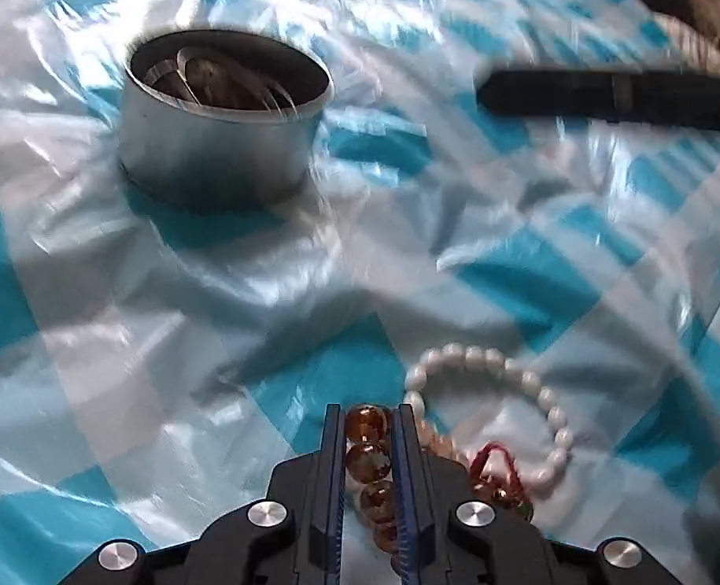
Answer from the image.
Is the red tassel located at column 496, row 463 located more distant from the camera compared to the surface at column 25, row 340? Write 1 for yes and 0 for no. 1
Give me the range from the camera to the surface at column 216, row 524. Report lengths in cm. Approx. 7 centimetres
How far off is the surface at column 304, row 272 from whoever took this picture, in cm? Approx. 18 centimetres
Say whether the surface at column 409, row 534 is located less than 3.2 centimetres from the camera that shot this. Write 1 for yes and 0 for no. 0
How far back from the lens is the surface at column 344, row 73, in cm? Approx. 28 centimetres
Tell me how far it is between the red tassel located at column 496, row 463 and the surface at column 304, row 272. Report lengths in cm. Approx. 10 centimetres
